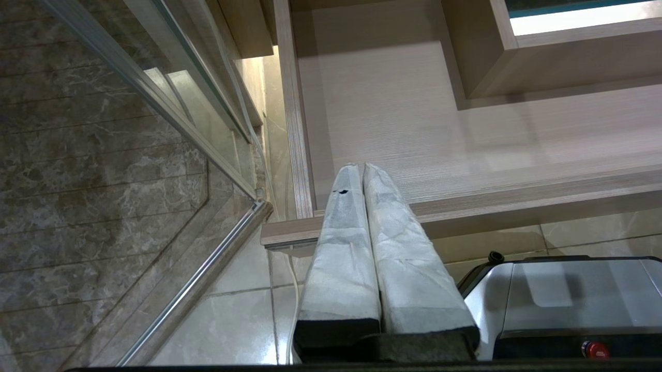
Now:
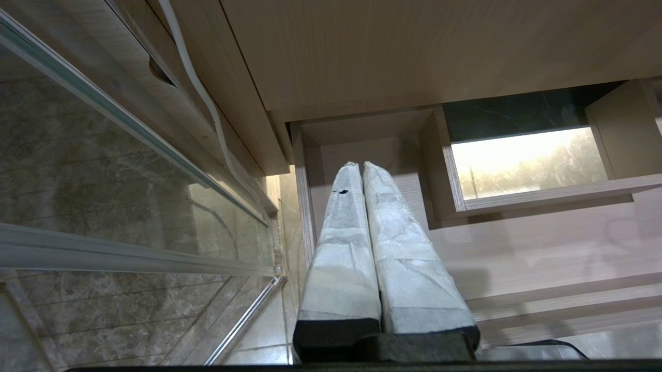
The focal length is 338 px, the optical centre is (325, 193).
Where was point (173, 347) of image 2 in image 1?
[128, 290]
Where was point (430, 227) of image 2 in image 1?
[458, 106]
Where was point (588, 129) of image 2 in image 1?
out of view
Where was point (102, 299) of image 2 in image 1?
[41, 233]
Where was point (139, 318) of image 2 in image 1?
[87, 255]
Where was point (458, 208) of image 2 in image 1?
[507, 46]
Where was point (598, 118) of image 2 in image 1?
out of view
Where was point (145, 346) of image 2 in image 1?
[92, 289]
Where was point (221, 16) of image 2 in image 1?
out of view
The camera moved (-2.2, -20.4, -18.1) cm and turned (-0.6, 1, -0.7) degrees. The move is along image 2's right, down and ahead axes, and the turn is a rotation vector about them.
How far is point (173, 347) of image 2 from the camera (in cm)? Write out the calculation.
Same point in image 1: (128, 290)
Lens distortion: small
Corrected for the turn = (128, 290) rotated by (0.6, -1, 0.7) degrees = (119, 285)
Shift in y = 285 − 347 = -62 px
Pixels from centre = 285 − 193 = 92 px
Depth = (focal length × move down − pixels from centre × move ahead) / shift = (338 × (-20.4) − 92 × (-18.1)) / (-62) = (-6895.2 − (-1665.2)) / (-62) = -5230 / (-62) = 84.4 cm
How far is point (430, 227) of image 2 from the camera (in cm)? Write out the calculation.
Same point in image 1: (458, 106)
Lens distortion: small
Corrected for the turn = (458, 106) rotated by (0.6, -1, 0.7) degrees = (453, 104)
Shift in y = 104 − 227 = -123 px
Pixels from centre = 104 − 193 = -89 px
Depth = (focal length × move down − pixels from centre × move ahead) / shift = (338 × (-20.4) − (-89) × (-18.1)) / (-123) = (-6895.2 − 1610.9) / (-123) = -8506.1 / (-123) = 69.2 cm
